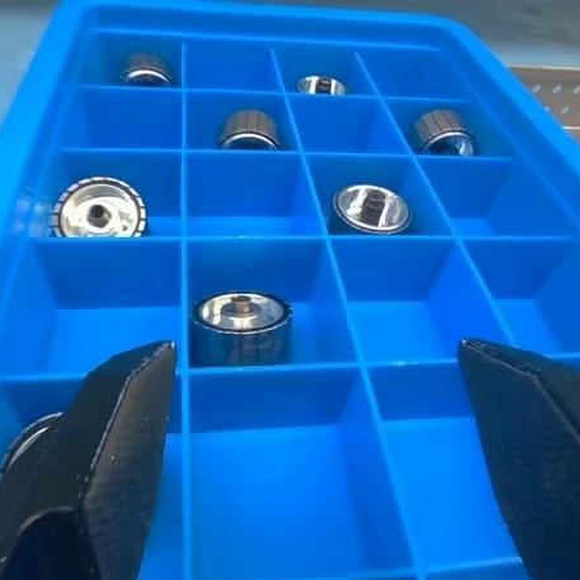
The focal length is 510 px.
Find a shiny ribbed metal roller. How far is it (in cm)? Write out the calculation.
Location: (440, 132)
Edge pixels: (411, 132), (469, 132)
Span in pixels = 469 - 411 = 58 px
Real span ≈ 2.9 cm
Depth = focal length · real span / span in pixels = 510 · 2.9 / 58 = 25.5 cm
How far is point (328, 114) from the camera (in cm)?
26.5
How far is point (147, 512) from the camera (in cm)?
8.2
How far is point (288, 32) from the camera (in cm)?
28.8
